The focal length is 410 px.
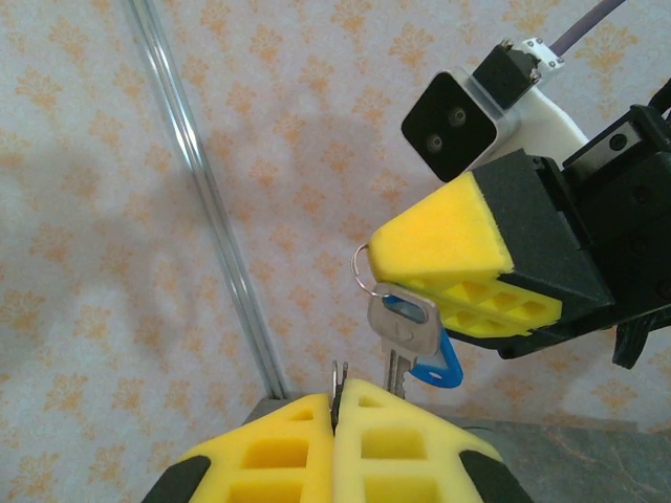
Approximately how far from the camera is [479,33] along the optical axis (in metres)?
0.51

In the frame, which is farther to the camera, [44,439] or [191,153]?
[191,153]

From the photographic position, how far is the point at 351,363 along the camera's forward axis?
0.81 meters

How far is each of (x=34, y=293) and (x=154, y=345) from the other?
7.85 inches

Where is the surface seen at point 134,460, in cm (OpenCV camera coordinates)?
(-29.3, 31.1, 61.1)

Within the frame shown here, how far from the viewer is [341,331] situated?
0.79 m

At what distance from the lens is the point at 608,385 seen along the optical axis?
2.036 ft

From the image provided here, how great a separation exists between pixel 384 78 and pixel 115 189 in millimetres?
426

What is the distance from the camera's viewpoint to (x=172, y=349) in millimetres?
688

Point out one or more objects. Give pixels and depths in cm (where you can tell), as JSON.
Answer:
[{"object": "keys", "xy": [404, 328], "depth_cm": 12.7}, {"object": "small wire ring", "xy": [359, 268]}]

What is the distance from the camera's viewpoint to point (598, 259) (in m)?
0.14

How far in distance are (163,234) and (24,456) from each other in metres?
0.35

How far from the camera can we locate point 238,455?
6.5 cm

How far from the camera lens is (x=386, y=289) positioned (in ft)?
0.42

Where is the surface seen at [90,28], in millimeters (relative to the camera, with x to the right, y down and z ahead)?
(-349, -326, 594)

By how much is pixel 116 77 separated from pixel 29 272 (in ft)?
1.06

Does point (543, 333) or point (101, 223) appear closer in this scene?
point (543, 333)

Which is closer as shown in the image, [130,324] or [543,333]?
[543,333]
